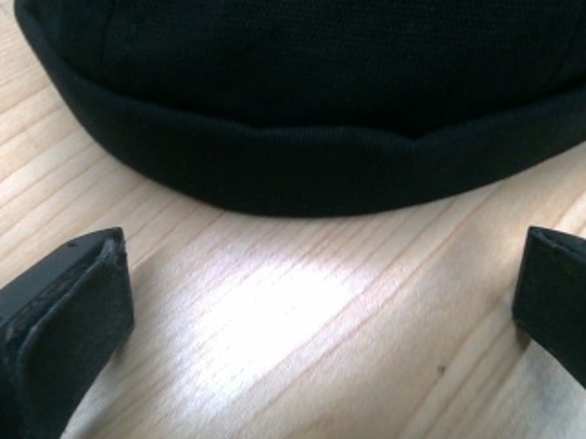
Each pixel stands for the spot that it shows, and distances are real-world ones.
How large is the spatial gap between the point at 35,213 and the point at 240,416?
0.078 metres

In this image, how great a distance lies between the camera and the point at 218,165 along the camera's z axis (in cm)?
9.5

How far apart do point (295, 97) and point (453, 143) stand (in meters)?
0.038

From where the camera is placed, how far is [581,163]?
0.114 m

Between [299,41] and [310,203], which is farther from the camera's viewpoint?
[310,203]

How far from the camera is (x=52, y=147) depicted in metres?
0.117

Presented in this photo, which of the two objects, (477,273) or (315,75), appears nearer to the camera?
(315,75)

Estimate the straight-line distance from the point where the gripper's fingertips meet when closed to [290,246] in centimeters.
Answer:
1.2

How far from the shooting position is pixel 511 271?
0.331ft

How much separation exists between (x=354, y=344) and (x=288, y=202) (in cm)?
3.8

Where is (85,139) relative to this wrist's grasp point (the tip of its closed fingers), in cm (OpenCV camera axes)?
(-6.9, -3.2, 0.4)

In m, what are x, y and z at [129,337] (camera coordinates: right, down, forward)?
(-0.039, 0.028, 0.093)

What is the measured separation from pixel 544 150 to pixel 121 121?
0.355ft

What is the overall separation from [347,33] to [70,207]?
0.086m

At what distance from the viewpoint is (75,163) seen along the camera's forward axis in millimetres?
115

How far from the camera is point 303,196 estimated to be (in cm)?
10.1

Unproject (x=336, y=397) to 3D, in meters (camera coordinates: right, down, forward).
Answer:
(0.009, 0.040, 0.088)

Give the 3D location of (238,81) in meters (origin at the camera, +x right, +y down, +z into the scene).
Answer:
(-0.011, -0.028, 0.079)

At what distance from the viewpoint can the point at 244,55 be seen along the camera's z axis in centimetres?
7.5

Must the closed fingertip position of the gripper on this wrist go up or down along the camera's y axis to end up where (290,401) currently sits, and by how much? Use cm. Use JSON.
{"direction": "down", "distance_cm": 3.3}

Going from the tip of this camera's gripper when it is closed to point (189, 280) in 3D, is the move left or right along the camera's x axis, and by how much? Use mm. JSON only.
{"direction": "left", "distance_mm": 32}

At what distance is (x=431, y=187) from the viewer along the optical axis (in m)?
0.103

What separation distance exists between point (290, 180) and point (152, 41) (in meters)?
0.042

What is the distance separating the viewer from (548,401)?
8.7cm
